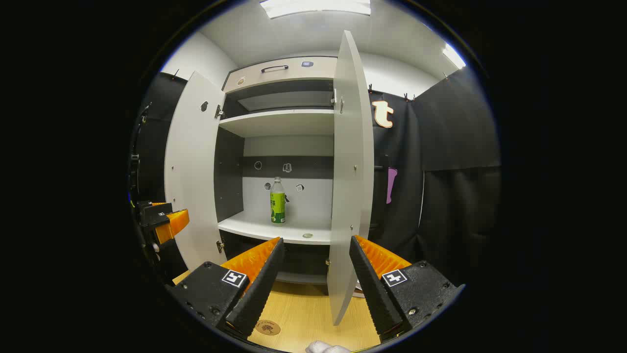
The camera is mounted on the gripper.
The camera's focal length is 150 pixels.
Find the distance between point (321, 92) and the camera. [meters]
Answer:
0.495 meters
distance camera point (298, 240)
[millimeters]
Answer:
418 millimeters
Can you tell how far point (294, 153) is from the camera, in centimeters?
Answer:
64.6 centimeters
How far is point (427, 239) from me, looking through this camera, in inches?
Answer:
32.4 inches
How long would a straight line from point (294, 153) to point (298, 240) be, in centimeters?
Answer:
42.3 centimeters
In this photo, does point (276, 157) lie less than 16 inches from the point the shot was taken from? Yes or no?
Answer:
No
